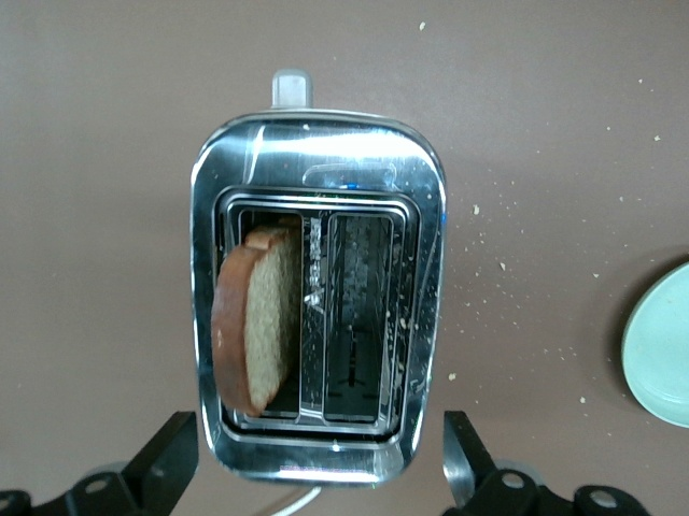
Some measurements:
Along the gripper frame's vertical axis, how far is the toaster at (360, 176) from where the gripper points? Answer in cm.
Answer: 10.3 cm up
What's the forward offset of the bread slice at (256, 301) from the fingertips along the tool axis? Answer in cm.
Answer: ~6.5 cm
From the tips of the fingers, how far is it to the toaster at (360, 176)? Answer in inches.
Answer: ~5.1 in
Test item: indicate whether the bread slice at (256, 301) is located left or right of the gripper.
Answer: Left
